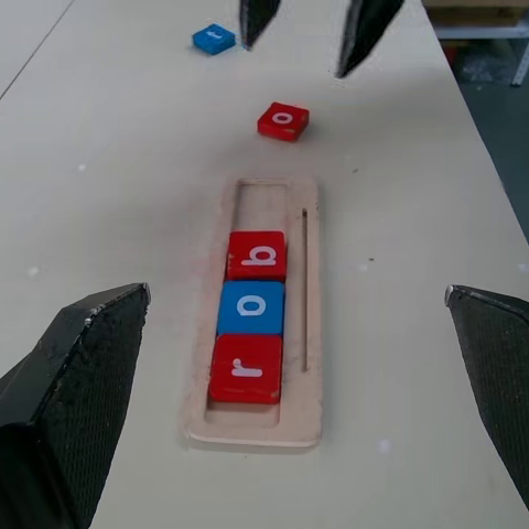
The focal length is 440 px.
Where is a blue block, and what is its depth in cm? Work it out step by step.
Location: (214, 39)
Endpoints: (197, 48), (230, 31)
Span in pixels = √((230 - 197)² + (48 - 31)²) = 37 px
True span ≈ 3.4 cm
Distance from the camera = focal length · true span / span in pixels = 440 · 3.4 / 37 = 40.4 cm
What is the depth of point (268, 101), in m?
0.331
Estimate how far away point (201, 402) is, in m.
0.185
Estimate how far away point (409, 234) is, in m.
0.245
